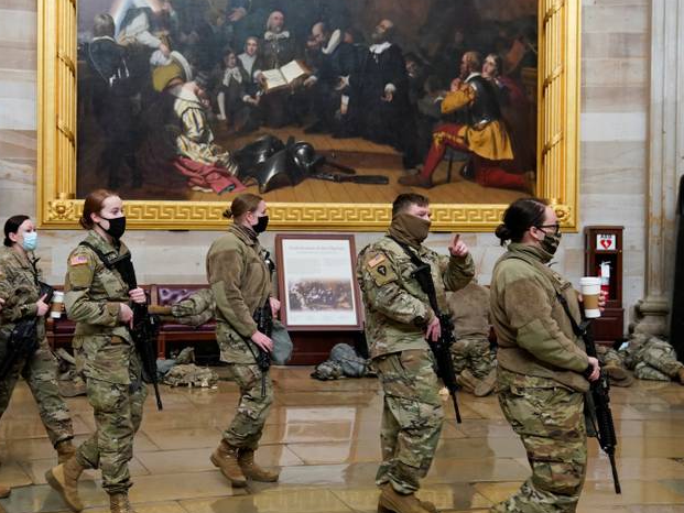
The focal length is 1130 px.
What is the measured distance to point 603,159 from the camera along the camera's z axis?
40.9 ft

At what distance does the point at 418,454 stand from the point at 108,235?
6.44ft

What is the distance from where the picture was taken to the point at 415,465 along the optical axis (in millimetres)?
5838

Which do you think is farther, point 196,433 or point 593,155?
point 593,155

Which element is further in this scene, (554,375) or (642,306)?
(642,306)

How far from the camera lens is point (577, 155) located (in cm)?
1228

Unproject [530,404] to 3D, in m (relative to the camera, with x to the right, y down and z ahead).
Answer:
(0.83, 0.65, 4.97)

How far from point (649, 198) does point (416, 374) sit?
7157 millimetres

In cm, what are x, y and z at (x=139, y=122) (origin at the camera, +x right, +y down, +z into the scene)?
(-208, -137, 1157)

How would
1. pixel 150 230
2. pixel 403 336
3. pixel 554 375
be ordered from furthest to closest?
1. pixel 150 230
2. pixel 403 336
3. pixel 554 375

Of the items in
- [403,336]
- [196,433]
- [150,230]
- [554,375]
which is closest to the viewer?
[554,375]

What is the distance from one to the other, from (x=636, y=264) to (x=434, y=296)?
6.87m

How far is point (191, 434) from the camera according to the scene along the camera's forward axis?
8.17 m

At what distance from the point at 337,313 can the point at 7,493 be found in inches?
218

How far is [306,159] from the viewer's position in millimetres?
11986

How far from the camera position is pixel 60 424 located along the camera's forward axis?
6.72m

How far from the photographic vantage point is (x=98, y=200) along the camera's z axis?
576 centimetres

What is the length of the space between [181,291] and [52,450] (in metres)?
4.05

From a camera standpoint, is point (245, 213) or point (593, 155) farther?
point (593, 155)

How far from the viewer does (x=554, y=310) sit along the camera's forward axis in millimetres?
5026

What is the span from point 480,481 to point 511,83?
6.44 m

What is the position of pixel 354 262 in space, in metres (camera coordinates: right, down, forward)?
(0.13, 0.06, 11.87)

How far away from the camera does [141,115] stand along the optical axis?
11580 millimetres
